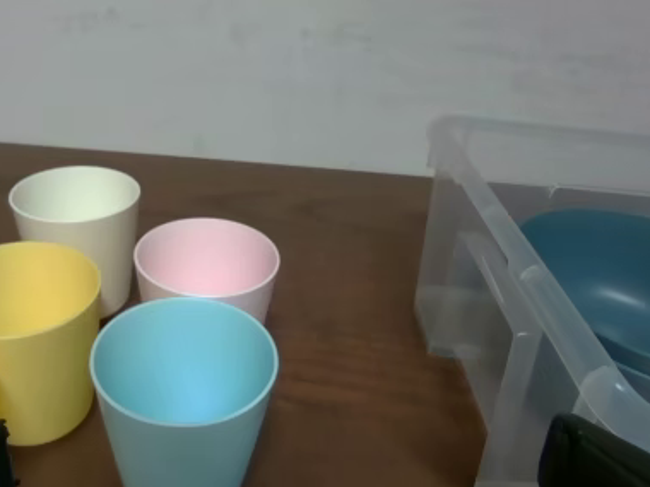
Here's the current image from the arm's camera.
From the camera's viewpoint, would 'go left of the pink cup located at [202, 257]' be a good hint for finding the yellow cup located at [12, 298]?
Yes
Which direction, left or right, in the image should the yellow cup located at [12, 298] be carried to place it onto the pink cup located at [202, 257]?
Right
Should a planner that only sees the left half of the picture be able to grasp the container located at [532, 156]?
No
